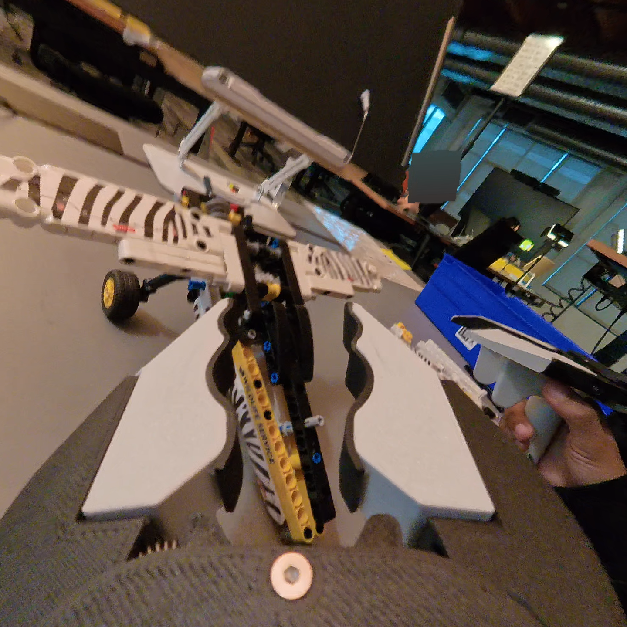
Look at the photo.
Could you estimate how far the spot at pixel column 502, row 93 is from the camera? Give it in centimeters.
246.6 cm
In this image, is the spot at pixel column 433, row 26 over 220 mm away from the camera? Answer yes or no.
yes
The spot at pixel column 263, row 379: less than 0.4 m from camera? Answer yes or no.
yes
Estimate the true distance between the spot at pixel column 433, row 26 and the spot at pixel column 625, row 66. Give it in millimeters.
5257 mm
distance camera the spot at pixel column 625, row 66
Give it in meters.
4.132 m
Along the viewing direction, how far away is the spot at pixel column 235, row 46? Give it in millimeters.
394 mm
